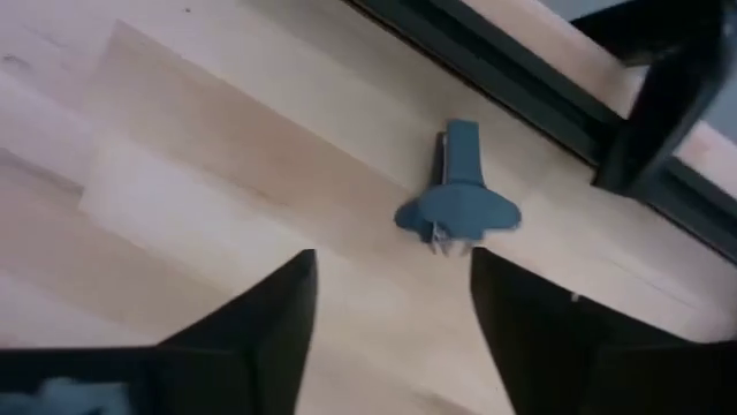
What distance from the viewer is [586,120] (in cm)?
15.2

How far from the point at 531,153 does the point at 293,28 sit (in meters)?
0.119

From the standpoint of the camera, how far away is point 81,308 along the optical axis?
0.602ft

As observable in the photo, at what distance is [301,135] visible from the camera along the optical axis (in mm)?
167

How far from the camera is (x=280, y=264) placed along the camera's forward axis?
0.594 ft

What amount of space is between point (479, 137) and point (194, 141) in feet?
0.418

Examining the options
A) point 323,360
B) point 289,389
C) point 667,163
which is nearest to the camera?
point 289,389

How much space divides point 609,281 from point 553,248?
0.124 feet

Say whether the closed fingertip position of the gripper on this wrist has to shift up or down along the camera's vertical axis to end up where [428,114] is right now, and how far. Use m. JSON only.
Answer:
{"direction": "up", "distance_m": 0.059}

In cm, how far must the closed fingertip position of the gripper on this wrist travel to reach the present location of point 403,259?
7.5

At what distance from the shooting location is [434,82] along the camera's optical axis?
16.3cm

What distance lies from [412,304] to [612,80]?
139 mm

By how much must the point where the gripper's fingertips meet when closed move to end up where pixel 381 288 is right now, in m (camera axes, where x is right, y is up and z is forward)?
(-0.003, -0.023, 0.077)

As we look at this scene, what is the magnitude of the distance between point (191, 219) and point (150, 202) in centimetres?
2.0

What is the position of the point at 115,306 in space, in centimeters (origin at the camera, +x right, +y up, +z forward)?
(-12.5, -5.0, 18.4)

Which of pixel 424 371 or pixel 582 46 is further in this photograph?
pixel 424 371

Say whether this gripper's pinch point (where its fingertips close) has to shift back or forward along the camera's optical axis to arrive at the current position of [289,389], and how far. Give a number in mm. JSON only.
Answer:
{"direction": "back", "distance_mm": 29}

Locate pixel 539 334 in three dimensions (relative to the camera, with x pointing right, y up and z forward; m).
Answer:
(0.033, -0.025, 0.072)

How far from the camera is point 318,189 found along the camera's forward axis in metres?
0.173

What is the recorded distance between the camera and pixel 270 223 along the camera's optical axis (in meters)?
0.176

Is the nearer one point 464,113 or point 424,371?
point 464,113

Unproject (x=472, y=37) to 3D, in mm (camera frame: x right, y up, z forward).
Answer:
(43, 68, 152)

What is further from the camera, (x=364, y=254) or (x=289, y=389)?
(x=364, y=254)

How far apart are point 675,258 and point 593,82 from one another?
0.102 m

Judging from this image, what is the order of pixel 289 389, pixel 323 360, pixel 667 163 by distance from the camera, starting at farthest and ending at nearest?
pixel 323 360, pixel 667 163, pixel 289 389

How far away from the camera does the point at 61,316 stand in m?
0.185

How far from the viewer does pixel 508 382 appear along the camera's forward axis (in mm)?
86
